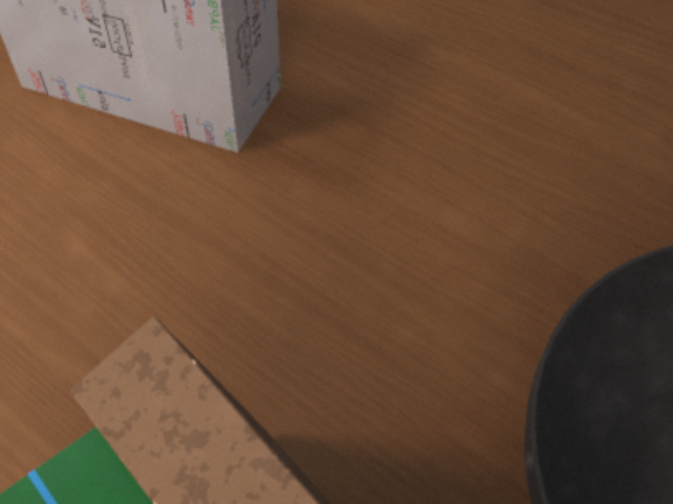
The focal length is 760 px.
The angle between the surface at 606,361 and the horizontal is 46°.
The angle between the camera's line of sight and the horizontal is 53°.
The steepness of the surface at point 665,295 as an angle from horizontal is 63°.
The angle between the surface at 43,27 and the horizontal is 90°.
